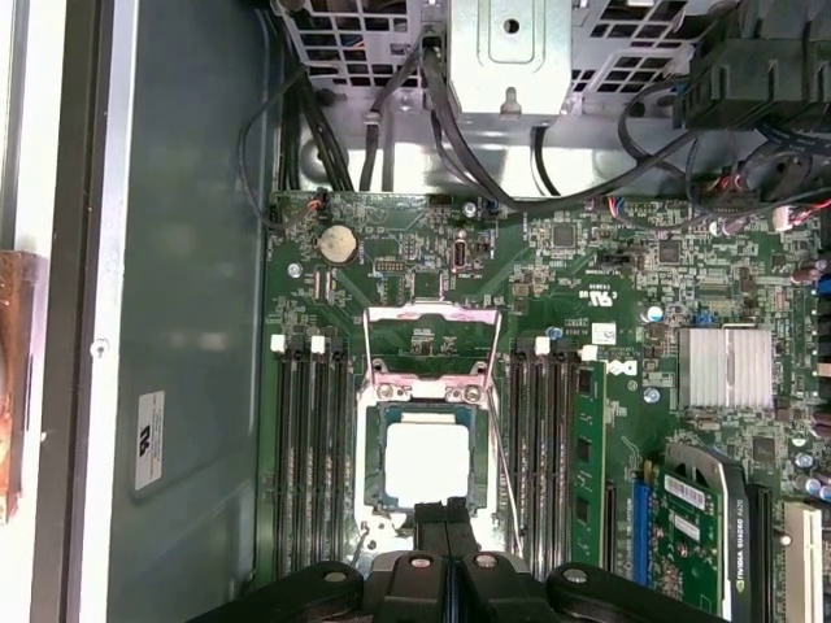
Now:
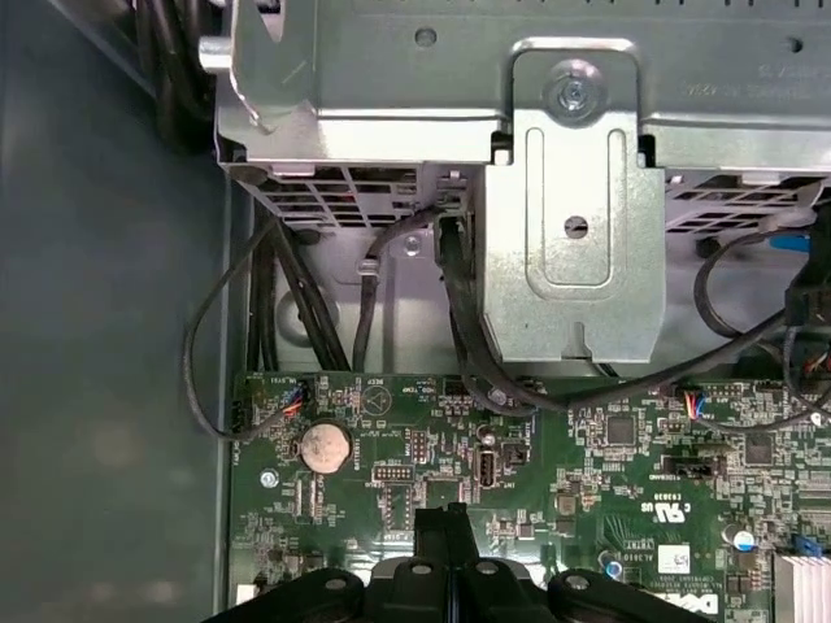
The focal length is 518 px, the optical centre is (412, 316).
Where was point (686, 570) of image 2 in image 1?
[613, 342]
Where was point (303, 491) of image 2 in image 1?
[320, 280]
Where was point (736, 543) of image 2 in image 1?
[650, 316]
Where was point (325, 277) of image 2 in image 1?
[338, 131]
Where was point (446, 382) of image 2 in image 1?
[430, 198]
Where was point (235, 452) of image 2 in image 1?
[269, 251]
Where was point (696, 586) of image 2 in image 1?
[621, 354]
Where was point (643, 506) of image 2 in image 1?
[580, 294]
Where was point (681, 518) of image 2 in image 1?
[609, 303]
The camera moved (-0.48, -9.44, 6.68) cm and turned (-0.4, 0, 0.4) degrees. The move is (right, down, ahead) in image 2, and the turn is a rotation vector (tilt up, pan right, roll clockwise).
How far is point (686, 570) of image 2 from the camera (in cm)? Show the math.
Same point in image 1: (613, 342)
Lens distortion: small
With the camera's turn undone = (613, 342) rotated by (0.4, 0, -0.4) degrees = (613, 337)
Parallax in y = 337 − 570 = -233 px
Pixels from centre = 337 − 316 = 21 px
Depth = (focal length × move down − pixels from centre × move ahead) ÷ parallax = (518 × (-9.44) − 21 × 6.68) ÷ (-233) = (-4889.92 − 140.28) ÷ (-233) = -5030.2 ÷ (-233) = 21.6 cm
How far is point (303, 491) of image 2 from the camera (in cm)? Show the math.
Same point in image 1: (320, 280)
Lens distortion: small
With the camera's turn undone = (320, 280) rotated by (0.4, 0, -0.4) degrees = (320, 277)
Parallax in y = 277 − 491 = -214 px
Pixels from centre = 277 − 316 = -39 px
Depth = (focal length × move down − pixels from centre × move ahead) ÷ parallax = (518 × (-9.44) − (-39) × 6.68) ÷ (-214) = (-4889.92 − (-260.52)) ÷ (-214) = -4629.4 ÷ (-214) = 21.6 cm
